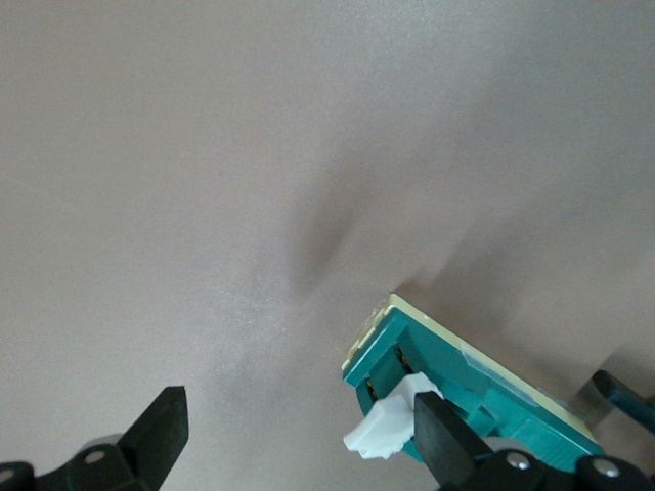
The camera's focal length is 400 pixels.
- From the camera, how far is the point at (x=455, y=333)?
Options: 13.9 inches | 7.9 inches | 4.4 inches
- 7.9 inches
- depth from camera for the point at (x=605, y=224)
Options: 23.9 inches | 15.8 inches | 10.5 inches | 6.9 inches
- 6.9 inches
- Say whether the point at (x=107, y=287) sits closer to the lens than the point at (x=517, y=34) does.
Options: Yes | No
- No
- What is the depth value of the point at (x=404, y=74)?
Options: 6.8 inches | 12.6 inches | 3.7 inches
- 6.8 inches
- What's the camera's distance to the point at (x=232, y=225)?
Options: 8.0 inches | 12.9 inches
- 8.0 inches
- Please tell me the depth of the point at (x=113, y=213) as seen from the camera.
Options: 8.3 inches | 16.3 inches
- 8.3 inches
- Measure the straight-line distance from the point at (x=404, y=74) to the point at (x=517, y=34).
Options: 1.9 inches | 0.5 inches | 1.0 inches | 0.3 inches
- 1.9 inches
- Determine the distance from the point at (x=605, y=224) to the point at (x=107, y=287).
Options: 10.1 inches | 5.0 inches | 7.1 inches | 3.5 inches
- 10.1 inches
